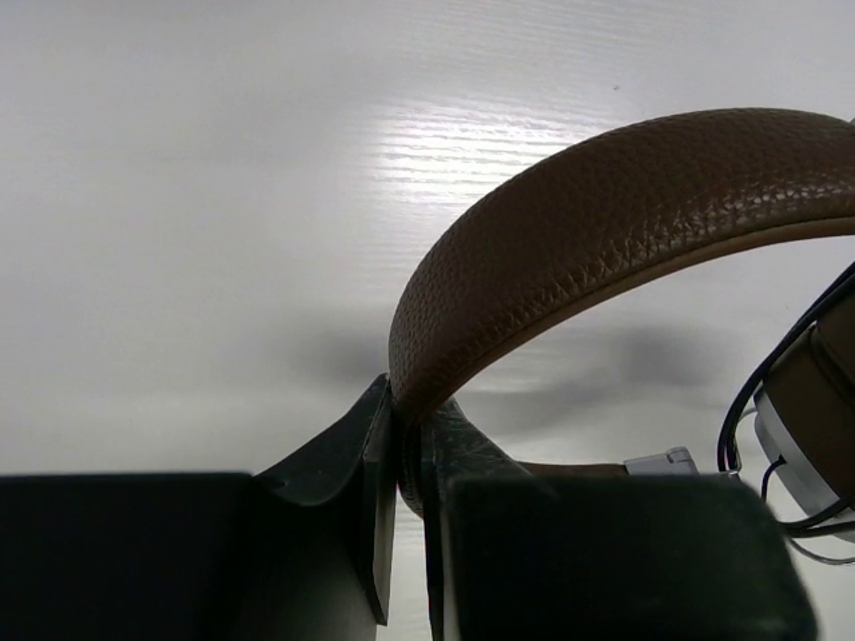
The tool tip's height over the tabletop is 0.080 meters.
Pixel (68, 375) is 0.000 meters above the tabletop.
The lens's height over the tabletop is 0.227 meters.
